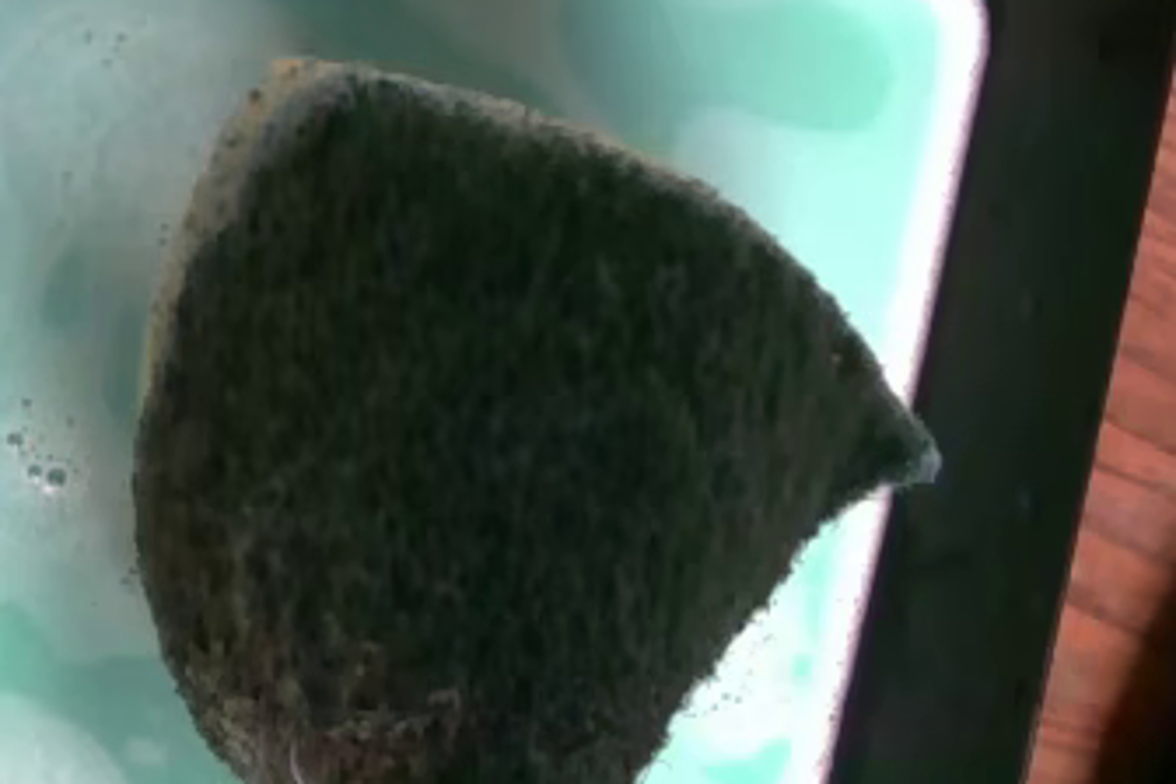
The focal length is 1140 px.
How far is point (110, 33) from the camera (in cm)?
16.6
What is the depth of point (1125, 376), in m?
0.213
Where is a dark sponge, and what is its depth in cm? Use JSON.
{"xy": [516, 425], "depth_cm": 7.1}
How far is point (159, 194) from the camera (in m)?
0.168
